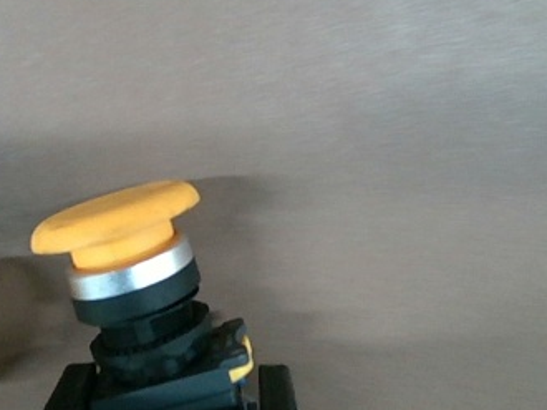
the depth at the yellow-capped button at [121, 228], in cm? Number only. 13.4
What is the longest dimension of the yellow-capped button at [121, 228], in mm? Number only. 33
